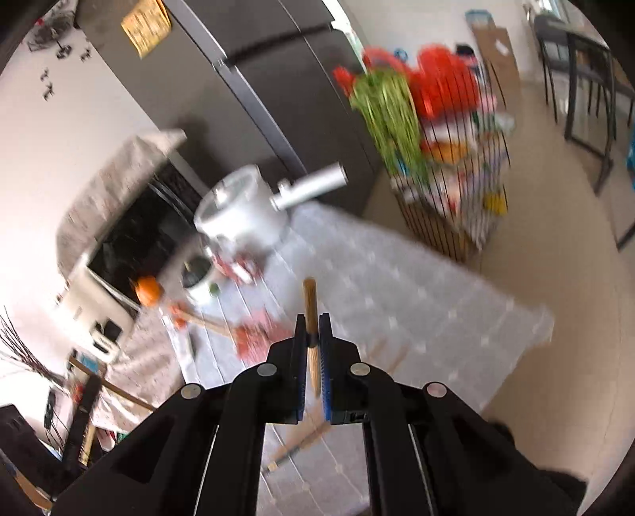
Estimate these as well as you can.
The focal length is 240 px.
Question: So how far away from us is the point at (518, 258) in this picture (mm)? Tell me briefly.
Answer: The point at (518, 258) lies at roughly 596 millimeters from the camera.

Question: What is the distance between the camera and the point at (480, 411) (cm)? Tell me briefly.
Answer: The distance from the camera to the point at (480, 411) is 23.5 centimeters.

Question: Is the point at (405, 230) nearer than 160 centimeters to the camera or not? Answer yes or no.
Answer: Yes

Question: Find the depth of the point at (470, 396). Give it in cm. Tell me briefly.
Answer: In this image, the depth of the point at (470, 396) is roughly 25.4 centimeters.

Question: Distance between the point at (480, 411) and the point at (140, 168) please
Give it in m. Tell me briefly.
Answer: The straight-line distance between the point at (480, 411) and the point at (140, 168) is 0.986 meters.

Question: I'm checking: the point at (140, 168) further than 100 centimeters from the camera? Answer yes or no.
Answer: No

